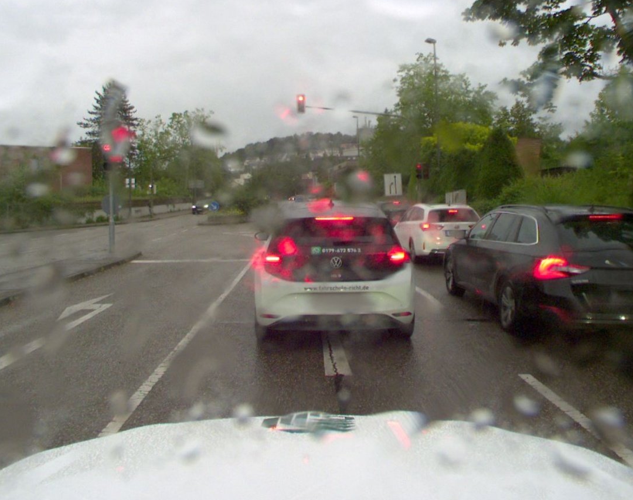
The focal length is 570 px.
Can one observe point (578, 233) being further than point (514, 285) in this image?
No

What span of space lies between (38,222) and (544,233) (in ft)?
136

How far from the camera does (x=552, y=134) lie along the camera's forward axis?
252 ft

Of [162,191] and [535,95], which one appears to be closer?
[535,95]

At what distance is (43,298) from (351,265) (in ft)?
19.7

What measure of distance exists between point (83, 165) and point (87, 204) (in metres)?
36.8

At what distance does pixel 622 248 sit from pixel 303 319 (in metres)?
3.19

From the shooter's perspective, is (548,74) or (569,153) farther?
(569,153)

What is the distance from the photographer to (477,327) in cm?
683

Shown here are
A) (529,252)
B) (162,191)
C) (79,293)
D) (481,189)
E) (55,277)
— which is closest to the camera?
(529,252)

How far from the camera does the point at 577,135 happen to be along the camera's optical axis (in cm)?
2475

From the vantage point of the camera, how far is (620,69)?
47.7ft

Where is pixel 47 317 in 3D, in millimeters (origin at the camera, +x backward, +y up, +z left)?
(-7740, -889, 3679)

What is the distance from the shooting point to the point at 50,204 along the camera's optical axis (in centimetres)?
4130

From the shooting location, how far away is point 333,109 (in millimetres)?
29104

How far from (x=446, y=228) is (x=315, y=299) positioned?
7.96 m

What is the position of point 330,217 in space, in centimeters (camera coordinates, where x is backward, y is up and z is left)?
(-608, 36, -14)

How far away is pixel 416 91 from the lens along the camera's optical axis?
5302 centimetres

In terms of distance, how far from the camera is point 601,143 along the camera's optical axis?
74.7 feet

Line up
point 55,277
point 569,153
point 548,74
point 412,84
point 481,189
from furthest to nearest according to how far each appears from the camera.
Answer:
point 412,84, point 481,189, point 569,153, point 548,74, point 55,277

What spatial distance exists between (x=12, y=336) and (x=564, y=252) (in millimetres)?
6166

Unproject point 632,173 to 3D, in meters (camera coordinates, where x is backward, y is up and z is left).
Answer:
(-11.61, 1.55, -6.36)

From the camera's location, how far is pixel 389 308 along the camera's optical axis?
595cm
